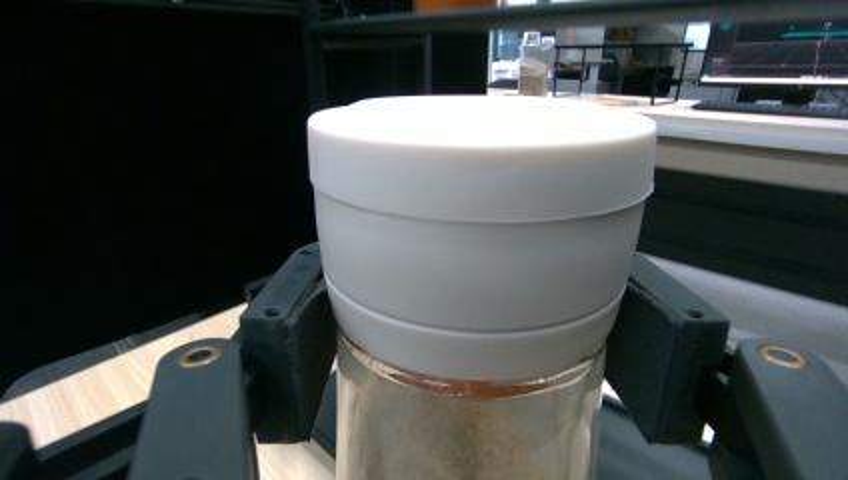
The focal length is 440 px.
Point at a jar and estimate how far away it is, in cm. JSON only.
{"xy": [471, 431], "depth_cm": 7.0}
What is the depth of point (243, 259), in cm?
142.6
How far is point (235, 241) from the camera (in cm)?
138.6
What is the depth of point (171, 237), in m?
1.237
